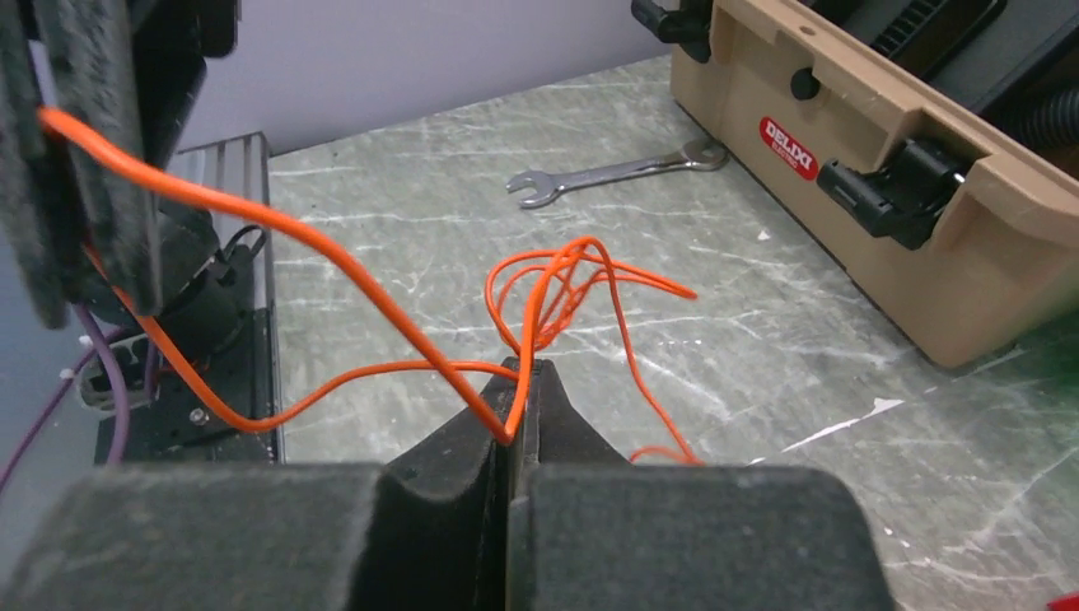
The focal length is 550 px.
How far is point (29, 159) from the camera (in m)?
0.063
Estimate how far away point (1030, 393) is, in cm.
39.0
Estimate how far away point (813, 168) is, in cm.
44.8
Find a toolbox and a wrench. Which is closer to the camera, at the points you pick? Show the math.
Toolbox: pixel (930, 203), depth: about 32.8 cm
Wrench: pixel (703, 155), depth: about 56.6 cm
Depths: 32.8 < 56.6
Answer: toolbox
